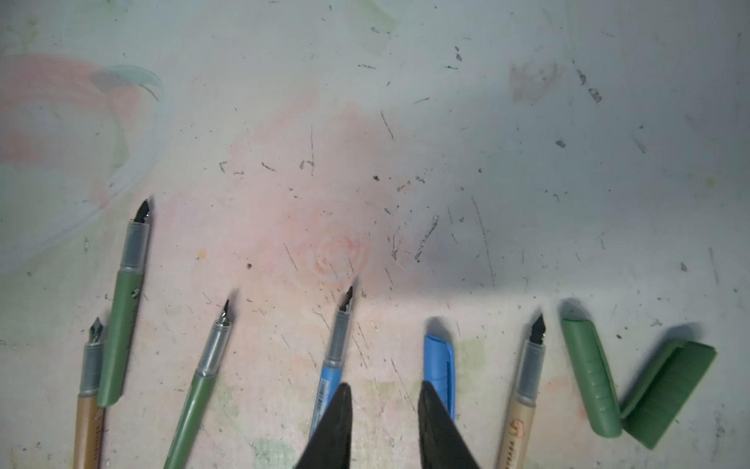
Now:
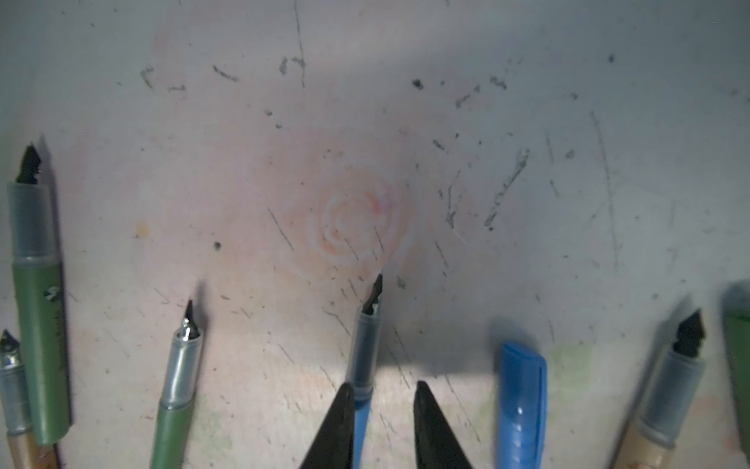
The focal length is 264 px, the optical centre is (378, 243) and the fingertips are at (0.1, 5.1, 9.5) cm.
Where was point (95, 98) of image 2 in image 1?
[189, 175]
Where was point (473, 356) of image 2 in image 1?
[409, 346]
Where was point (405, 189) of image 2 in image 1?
[367, 235]
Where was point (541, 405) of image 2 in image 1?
[451, 378]
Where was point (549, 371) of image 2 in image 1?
[458, 357]
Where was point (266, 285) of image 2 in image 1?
[277, 293]
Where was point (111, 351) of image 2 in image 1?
[164, 338]
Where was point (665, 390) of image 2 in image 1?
[526, 367]
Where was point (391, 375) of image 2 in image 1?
[355, 359]
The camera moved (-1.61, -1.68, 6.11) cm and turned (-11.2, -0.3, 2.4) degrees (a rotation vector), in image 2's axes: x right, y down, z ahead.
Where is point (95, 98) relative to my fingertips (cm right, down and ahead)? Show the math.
Match in image 1: (189, 175)
Lens distortion: small
Corrected for the turn = (189, 175) rotated by (11.2, 0.3, -2.4) degrees = (174, 125)
Shift in x = 174 − 95 = 79 px
Pixels from centre = 174 − 378 = -204 px
Depth = (focal length × move right − pixels from centre × move ahead) ÷ shift = (264 × (-1.61) − (-204) × 6.11) ÷ 79 = (-425.04 − (-1246.44)) ÷ 79 = 821.4 ÷ 79 = 10.4 cm
Right of the camera ≈ -11.2 cm
Down from the camera ≈ -5.3 cm
From the fingertips = (right, down, depth) − fingertips = (-11.2, -5.3, 10.4) − (0.1, 5.1, 9.5) = (-11.3, -10.4, 0.9) cm
Between the fingers? no
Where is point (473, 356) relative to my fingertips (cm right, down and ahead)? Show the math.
Match in image 1: (409, 346)
Lens distortion: small
Corrected for the turn = (409, 346) rotated by (11.2, 0.3, -2.4) degrees = (412, 289)
Shift in y = 289 − 356 = -67 px
Pixels from centre = 289 − 243 = 46 px
Depth = (focal length × move down − pixels from centre × move ahead) ÷ shift = (264 × (-1.68) − 46 × 6.11) ÷ (-67) = (-443.52 − 281.06) ÷ (-67) = -724.58 ÷ (-67) = 10.8 cm
Right of the camera ≈ 3.9 cm
Down from the camera ≈ 4.3 cm
From the fingertips = (right, down, depth) − fingertips = (3.9, 4.3, 10.8) − (0.1, 5.1, 9.5) = (3.8, -0.8, 1.3) cm
Between the fingers? no
